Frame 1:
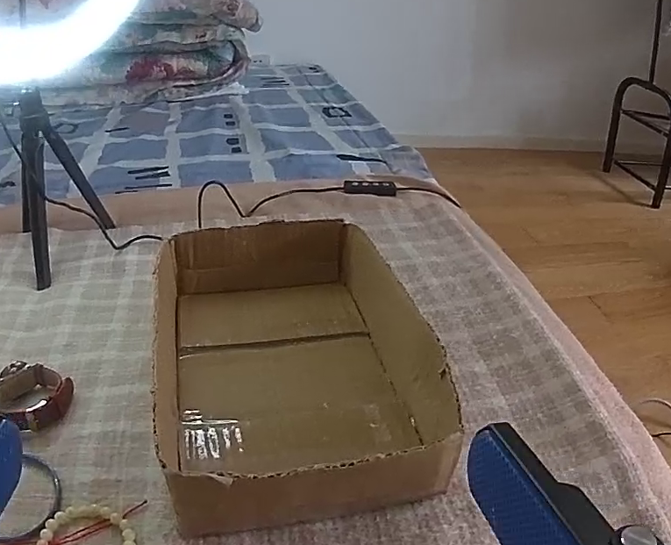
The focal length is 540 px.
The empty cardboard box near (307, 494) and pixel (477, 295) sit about 11 in from each other.
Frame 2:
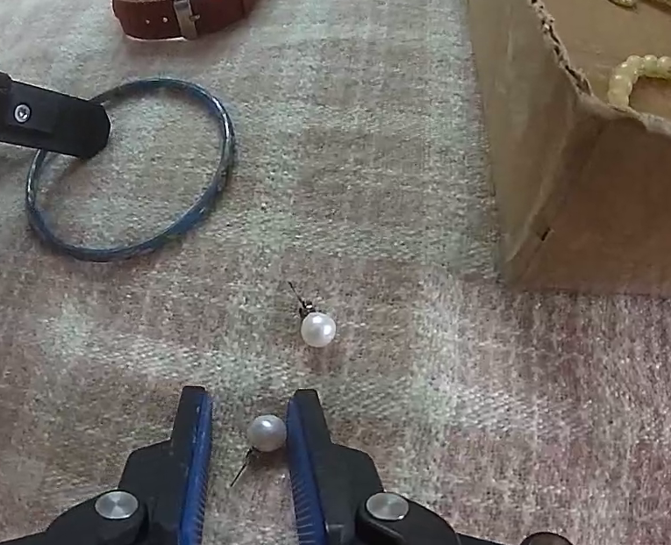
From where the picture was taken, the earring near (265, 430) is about 5 in away.
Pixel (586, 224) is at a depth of 4 in.
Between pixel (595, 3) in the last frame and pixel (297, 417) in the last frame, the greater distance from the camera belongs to pixel (595, 3) in the last frame.
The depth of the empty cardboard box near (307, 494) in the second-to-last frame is 10 in.
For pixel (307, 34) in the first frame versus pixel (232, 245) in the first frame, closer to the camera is pixel (232, 245) in the first frame.
